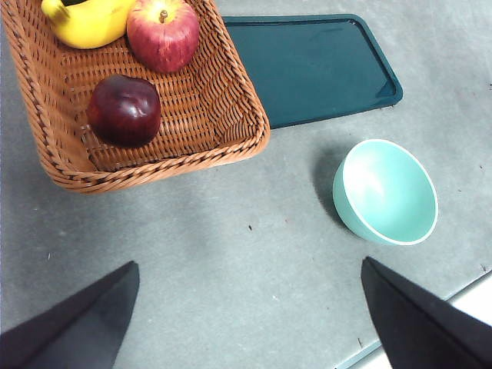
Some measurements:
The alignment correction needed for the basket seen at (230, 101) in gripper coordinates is 2.3 cm to the left and 2.6 cm up.
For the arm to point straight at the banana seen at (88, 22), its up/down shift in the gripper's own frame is 9.7 cm up.
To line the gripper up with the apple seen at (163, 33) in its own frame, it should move 8.3 cm to the left and 8.9 cm up.
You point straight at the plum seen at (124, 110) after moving 10.6 cm to the left and 2.8 cm up.
